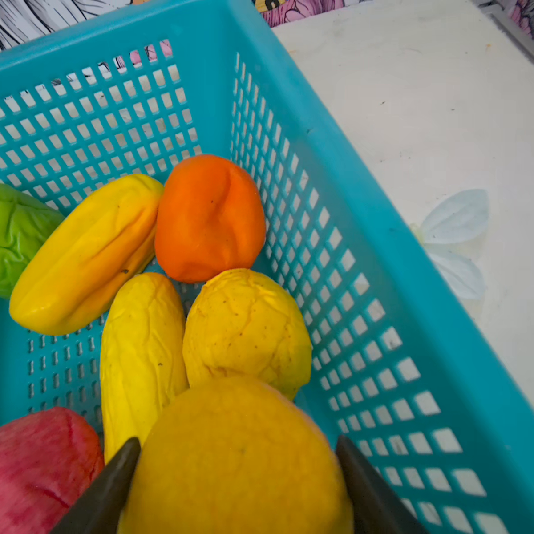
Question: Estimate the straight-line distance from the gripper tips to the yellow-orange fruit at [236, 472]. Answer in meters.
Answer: 0.026

